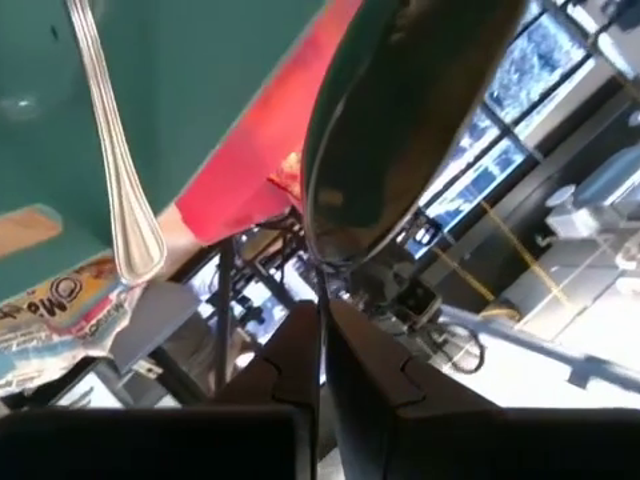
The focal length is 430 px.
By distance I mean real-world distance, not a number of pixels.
Euclidean distance pixel column 139, row 187 to pixel column 42, row 92: 0.050 m
measured depth of pixel column 531, row 107: 4.469 m
which farther pixel column 315, row 332 or pixel column 2, row 186: Pixel column 2, row 186
front-most of pixel column 510, row 308, pixel column 139, row 187: Pixel column 139, row 187
distance between pixel column 618, row 374 and pixel column 510, row 308: 1.907 m
pixel column 42, row 92-pixel column 618, row 374 closer to camera: Pixel column 42, row 92
direct distance pixel column 531, row 107–pixel column 2, row 186: 5.036 m
